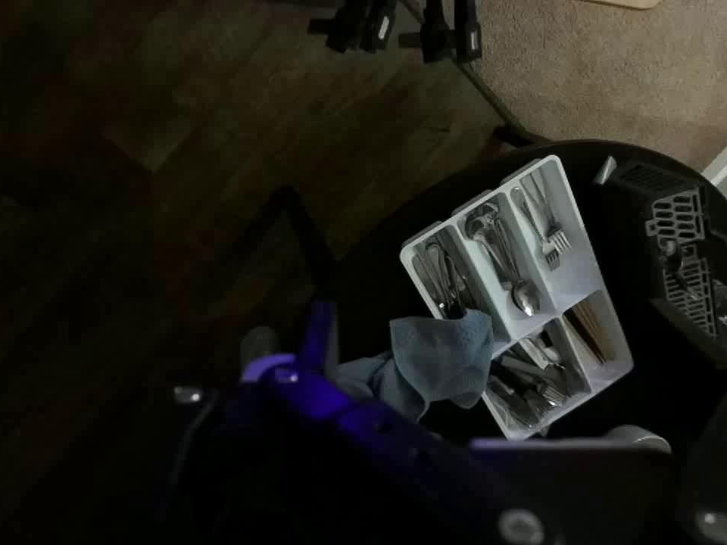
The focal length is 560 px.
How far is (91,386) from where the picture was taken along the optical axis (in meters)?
1.406

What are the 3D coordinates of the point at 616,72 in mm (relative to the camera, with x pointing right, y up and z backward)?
(670, 530, -1444)

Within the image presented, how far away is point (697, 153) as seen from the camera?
1.589 metres

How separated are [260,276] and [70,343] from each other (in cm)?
46.9

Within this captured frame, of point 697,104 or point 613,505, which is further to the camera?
point 697,104

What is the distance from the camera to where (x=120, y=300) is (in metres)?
1.343

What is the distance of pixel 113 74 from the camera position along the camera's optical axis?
1.177m

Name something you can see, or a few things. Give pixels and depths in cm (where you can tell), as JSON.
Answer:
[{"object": "white cutlery tray", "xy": [555, 303], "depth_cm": 86.2}, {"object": "dark rack", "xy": [679, 219], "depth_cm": 80.2}, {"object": "blue cloth", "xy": [441, 356], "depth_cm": 87.1}, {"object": "round dark table", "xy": [422, 201]}]

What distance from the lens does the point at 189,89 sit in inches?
48.10

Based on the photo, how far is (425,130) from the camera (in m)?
1.378

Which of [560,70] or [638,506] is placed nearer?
[638,506]

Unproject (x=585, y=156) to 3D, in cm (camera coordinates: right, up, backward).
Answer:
(33.2, 17.5, -82.1)

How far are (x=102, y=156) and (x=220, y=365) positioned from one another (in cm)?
58.3

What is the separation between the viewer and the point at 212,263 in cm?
136.5

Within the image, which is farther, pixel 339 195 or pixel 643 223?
pixel 339 195

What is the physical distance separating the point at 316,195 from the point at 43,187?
0.586 meters

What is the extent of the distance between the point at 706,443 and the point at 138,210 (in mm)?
1332

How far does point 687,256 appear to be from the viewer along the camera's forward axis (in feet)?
2.728
